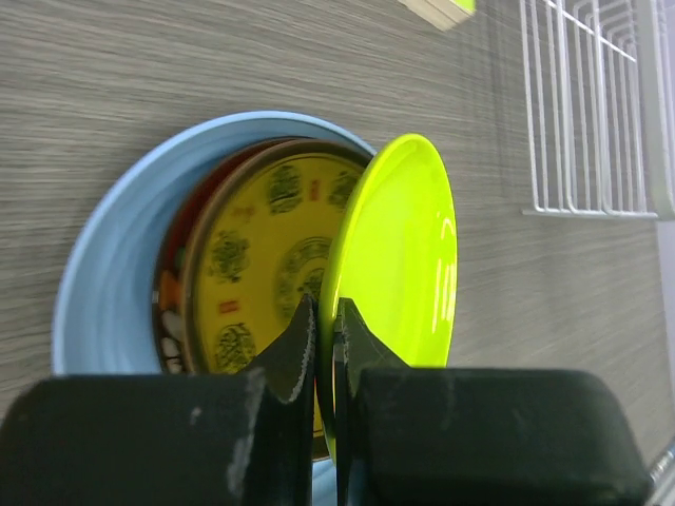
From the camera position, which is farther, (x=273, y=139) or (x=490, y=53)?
(x=490, y=53)

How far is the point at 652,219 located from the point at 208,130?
2.060 ft

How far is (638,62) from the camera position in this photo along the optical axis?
1.887ft

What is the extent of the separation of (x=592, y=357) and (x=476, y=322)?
20.8 centimetres

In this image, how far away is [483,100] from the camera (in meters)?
0.34

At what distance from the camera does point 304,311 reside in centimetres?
12.8

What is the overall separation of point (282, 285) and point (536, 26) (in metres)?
0.39

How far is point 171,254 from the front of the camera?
0.16m

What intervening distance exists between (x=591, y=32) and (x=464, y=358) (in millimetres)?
432

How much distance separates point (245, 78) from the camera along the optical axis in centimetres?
21.3

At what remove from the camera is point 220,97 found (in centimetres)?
20.5

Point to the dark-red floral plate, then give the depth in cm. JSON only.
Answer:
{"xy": [167, 306], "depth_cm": 15.9}

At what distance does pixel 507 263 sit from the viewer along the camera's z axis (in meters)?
0.35

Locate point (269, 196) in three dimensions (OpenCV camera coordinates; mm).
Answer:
(-31, -26, 183)

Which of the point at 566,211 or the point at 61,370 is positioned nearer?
the point at 61,370

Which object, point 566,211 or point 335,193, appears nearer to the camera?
point 335,193

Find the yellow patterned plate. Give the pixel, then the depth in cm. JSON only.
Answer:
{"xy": [265, 254], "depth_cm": 18.9}

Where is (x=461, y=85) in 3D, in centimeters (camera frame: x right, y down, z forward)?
(9.7, -13.4, 32.5)

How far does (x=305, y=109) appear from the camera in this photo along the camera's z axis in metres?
0.23
